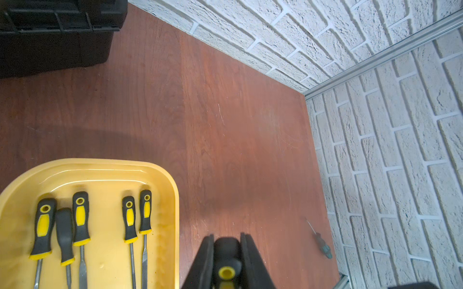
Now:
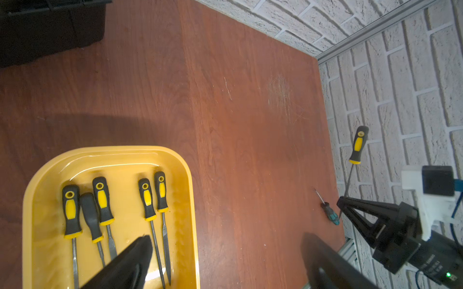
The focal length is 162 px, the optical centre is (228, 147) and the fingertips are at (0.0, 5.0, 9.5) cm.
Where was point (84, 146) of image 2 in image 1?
[70, 157]
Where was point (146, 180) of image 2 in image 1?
[131, 198]
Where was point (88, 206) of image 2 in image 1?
[63, 223]
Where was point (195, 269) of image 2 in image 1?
out of view
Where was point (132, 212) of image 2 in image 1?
[111, 232]
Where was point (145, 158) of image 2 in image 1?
[132, 175]
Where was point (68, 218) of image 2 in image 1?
[38, 235]
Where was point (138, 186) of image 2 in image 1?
[122, 204]
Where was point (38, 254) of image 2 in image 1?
out of view
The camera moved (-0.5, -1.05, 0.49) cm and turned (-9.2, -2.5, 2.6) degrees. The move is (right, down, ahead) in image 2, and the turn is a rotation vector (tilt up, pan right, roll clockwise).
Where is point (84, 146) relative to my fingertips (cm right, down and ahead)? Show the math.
Match in image 1: (70, 157)
Lens distortion: small
Without the rotation = (70, 157) rotated by (9.2, 2.5, -2.6) degrees = (83, 138)
Shift in y = 138 - 146 = -8 px, too small to triangulate
Estimated depth ≈ 22.9 cm
Right of the camera = (x - centre x) · depth / focal length = (84 - 228) · 22.9 / 162 = -20.4 cm
Down from the camera = (y - centre y) · depth / focal length = (146 - 147) · 22.9 / 162 = -0.1 cm
Offset = (right, down, depth) - fingertips = (-20.4, -0.1, 22.9) - (0.0, 5.0, 9.5) = (-20.4, -5.1, 13.4) cm
Between the fingers? no
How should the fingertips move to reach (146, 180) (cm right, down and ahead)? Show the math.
Match in image 1: (131, 198)
Lens distortion: small
Without the rotation = (131, 198) rotated by (9.2, 2.5, -2.6) degrees = (145, 174)
Shift in y = 174 - 180 = -6 px, too small to triangulate
Estimated depth ≈ 25.3 cm
Right of the camera ≈ -12.8 cm
Down from the camera ≈ 4.9 cm
Offset = (right, down, depth) - fingertips = (-12.8, 4.9, 25.3) - (0.0, 5.0, 9.5) = (-12.8, -0.1, 15.8) cm
Between the fingers? no
